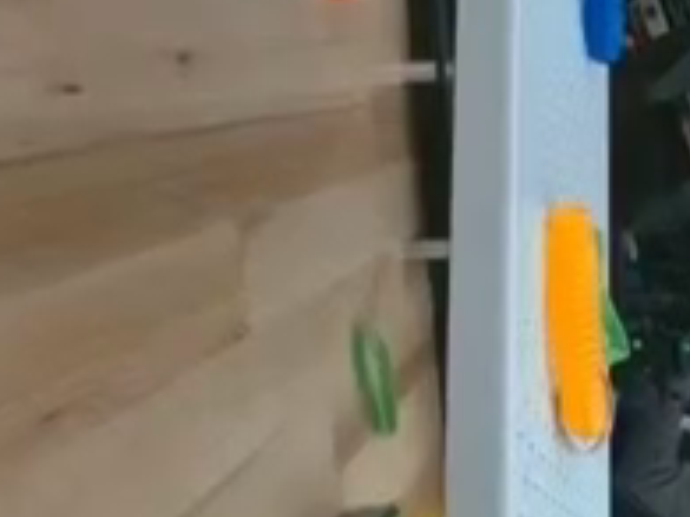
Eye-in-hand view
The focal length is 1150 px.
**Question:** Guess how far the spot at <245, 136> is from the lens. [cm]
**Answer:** 46.4 centimeters

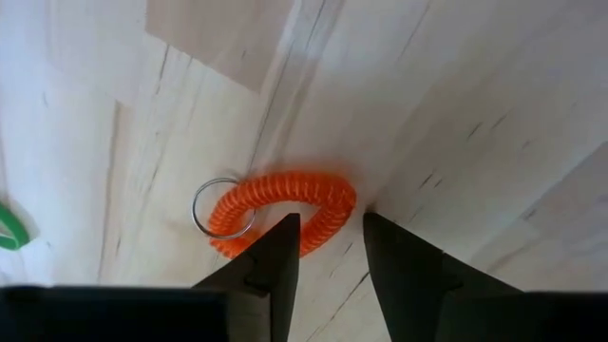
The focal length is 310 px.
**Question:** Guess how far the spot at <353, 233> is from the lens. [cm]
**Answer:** 10.3 centimeters

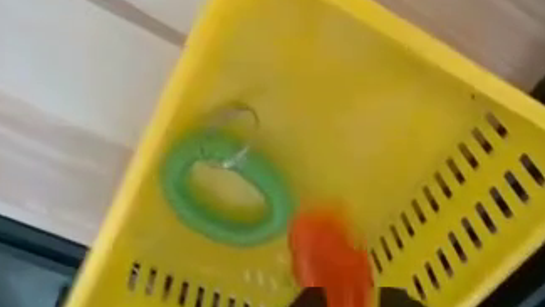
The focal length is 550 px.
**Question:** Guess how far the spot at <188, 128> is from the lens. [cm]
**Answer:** 19.0 centimeters

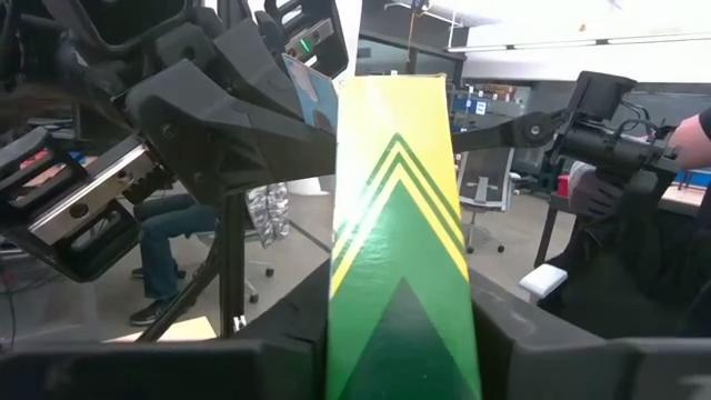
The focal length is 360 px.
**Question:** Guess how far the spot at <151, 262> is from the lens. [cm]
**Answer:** 208.7 centimeters

